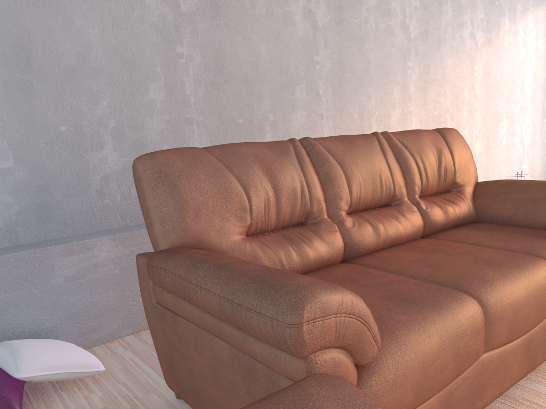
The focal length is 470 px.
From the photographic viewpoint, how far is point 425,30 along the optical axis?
401 centimetres

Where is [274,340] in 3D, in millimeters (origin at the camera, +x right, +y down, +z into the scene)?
(3, 301, 1049)

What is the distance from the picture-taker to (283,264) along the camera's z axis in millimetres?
1735

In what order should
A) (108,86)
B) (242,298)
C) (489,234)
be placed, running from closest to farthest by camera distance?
(242,298) < (489,234) < (108,86)

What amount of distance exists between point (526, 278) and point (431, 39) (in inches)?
117

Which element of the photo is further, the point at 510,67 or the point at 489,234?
the point at 510,67

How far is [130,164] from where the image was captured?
99.8 inches

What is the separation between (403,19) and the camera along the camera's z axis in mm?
3826

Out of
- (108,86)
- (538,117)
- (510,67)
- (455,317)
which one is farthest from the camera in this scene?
(538,117)

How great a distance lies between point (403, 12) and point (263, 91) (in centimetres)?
160

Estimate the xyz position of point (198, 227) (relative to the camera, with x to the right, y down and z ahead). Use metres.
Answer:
(-0.26, 0.08, 1.63)

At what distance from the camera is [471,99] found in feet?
15.0

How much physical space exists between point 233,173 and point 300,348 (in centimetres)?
89

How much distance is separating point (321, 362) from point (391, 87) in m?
3.16

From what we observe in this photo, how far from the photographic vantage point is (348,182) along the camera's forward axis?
209cm

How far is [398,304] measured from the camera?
1.45m

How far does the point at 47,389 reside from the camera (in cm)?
195

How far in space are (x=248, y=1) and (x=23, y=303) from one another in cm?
209

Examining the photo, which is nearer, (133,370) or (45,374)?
(45,374)

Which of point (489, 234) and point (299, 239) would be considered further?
point (489, 234)

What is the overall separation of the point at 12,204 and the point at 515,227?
2453 mm

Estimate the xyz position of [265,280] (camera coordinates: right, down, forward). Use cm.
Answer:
(-2, 18, 113)

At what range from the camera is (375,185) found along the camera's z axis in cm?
219
